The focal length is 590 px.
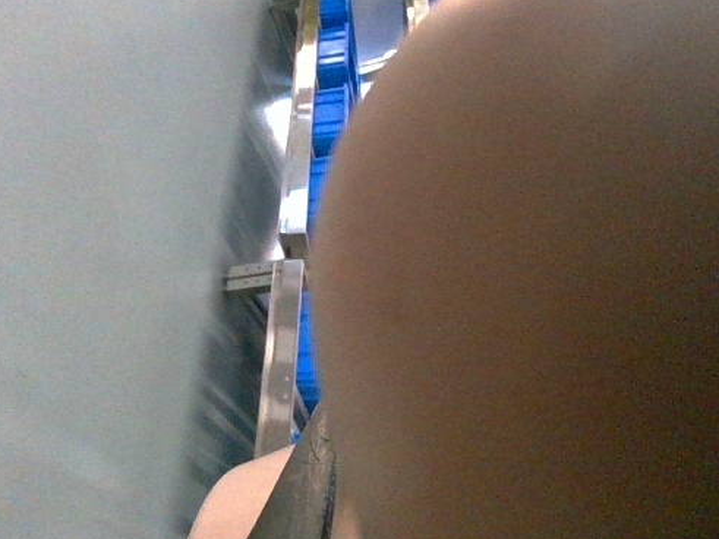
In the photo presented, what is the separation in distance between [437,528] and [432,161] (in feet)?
0.108

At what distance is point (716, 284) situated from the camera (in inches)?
1.78

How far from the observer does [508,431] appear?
1.95 inches

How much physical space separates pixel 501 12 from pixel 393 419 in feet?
0.126

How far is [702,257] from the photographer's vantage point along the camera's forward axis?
0.148ft

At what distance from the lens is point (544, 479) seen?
0.049 metres

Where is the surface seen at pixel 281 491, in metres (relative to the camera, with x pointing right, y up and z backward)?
(-0.010, -0.030, -0.079)

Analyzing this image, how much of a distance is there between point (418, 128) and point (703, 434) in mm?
34

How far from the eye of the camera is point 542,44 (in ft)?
0.166

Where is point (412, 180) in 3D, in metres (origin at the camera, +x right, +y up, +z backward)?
(0.005, 0.008, -0.054)

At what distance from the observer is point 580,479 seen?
0.048m

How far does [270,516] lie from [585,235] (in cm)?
5.4

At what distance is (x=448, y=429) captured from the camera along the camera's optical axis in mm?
52

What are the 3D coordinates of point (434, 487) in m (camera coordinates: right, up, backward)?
(0.007, -0.020, -0.053)

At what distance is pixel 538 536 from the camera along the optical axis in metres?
0.050

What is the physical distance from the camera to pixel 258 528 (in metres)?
0.075
